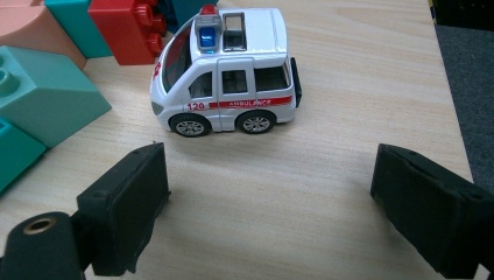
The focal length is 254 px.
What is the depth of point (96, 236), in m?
0.058
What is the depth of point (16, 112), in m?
0.092
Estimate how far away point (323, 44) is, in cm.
14.3
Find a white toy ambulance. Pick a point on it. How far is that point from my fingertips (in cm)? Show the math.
Where the fingertips would meet: pixel (266, 154), depth ≈ 11.2 cm
White toy ambulance: pixel (227, 70), depth ≈ 8.9 cm
Forward = object depth - fingertip depth = 8.9 - 11.2 = -2.3 cm
Right of the fingertips ≈ -1.5 cm
Down from the fingertips ≈ -3.1 cm
Total distance = sqrt(forward^2 + right^2 + down^2) = sqrt((-2.3)^2 + (-1.5)^2 + (-3.1)^2) = 4.1 cm
